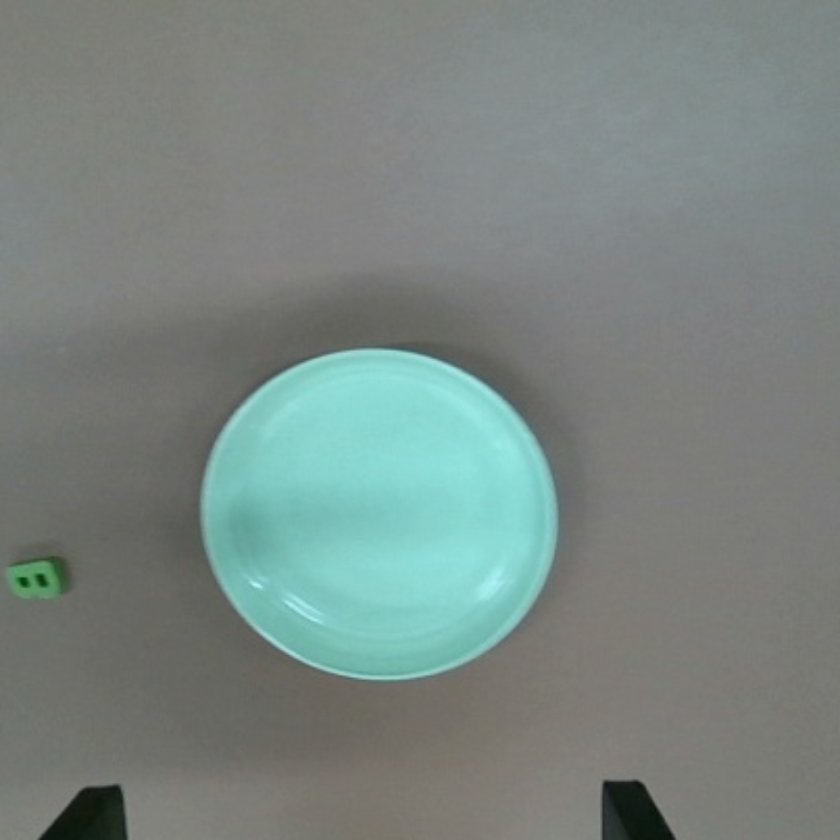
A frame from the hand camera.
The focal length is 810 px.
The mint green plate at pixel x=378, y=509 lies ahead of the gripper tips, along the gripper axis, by 12.4 in.
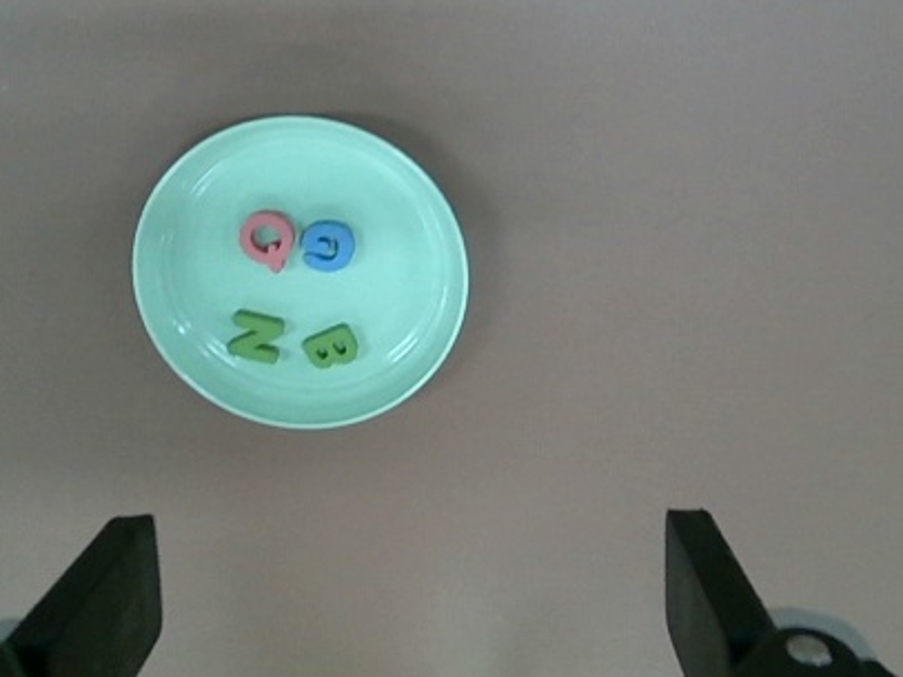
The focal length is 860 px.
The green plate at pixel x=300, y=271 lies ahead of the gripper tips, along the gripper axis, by 14.5 in.
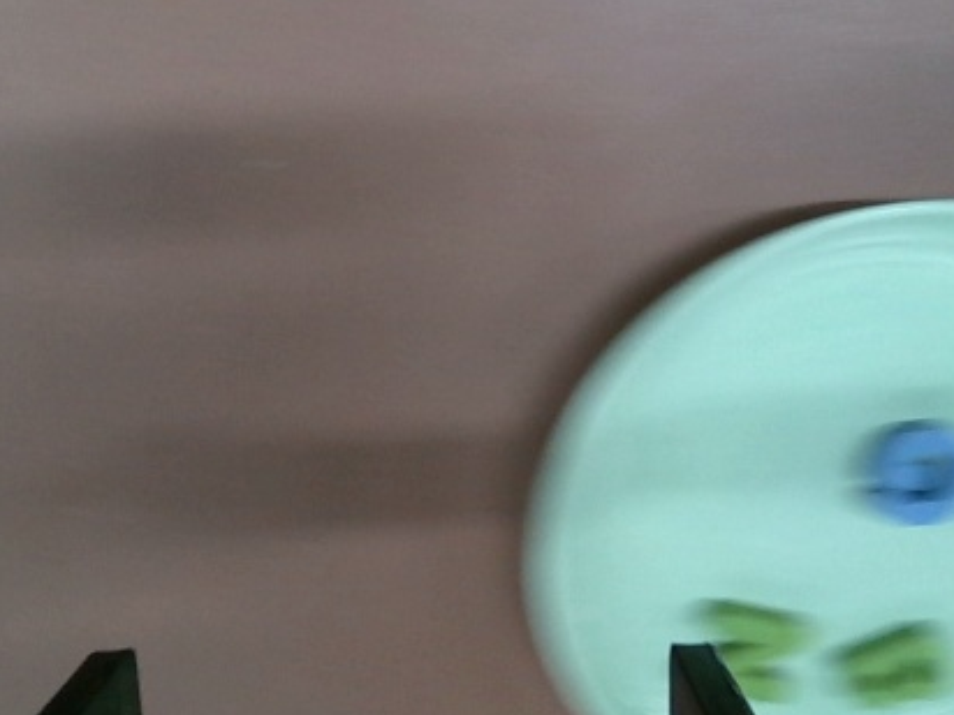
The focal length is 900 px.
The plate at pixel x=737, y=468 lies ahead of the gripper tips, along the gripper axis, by 4.1 in.
